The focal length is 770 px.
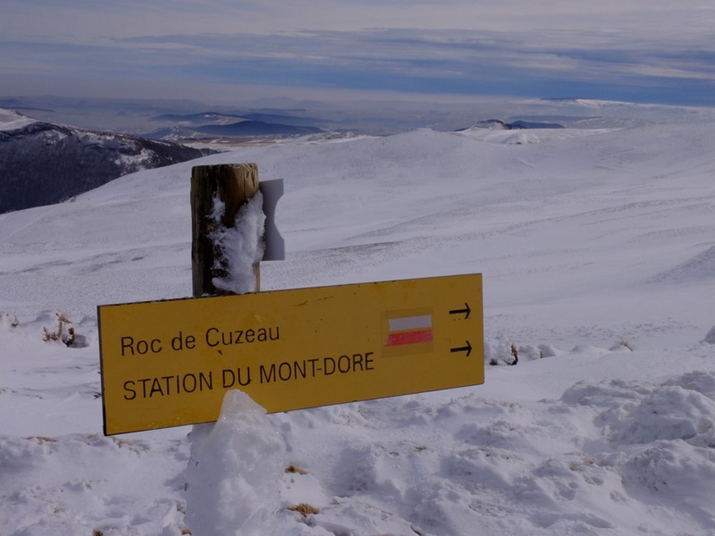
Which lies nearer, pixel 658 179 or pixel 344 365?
pixel 344 365

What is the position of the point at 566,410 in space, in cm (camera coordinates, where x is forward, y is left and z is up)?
(480, -130, -89)

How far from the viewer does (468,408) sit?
4.73 m

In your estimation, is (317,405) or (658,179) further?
(658,179)

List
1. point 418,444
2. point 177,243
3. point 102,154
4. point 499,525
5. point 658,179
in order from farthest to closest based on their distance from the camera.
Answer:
point 102,154, point 658,179, point 177,243, point 418,444, point 499,525

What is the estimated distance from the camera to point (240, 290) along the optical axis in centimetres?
256

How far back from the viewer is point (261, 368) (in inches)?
99.0

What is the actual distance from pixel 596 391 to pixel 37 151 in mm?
61802

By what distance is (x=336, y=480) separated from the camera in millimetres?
3941

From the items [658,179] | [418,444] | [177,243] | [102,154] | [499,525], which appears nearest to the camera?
[499,525]

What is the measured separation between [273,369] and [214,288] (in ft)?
1.10

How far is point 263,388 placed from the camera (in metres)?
2.52

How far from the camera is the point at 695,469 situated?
149 inches

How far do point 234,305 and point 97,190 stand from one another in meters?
30.3

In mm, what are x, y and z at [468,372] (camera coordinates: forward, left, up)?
(2811, -403, -380)

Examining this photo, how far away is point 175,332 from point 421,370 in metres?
0.88

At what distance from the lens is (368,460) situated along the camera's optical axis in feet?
13.2

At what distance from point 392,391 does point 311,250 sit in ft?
44.2

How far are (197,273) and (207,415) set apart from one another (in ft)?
1.59

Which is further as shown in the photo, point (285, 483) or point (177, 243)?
point (177, 243)

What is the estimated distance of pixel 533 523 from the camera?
11.4ft

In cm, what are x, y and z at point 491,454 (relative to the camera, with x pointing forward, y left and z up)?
(405, -70, -98)

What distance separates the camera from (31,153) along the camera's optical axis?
60.4m
